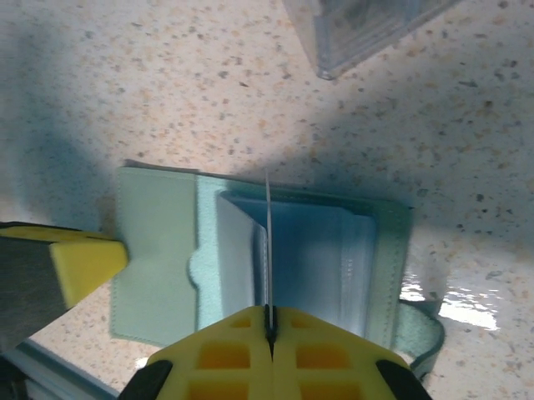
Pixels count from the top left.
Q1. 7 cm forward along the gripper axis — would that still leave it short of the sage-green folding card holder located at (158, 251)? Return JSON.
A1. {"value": true}

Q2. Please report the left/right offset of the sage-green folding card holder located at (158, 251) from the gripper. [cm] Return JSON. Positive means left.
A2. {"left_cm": 6.4}

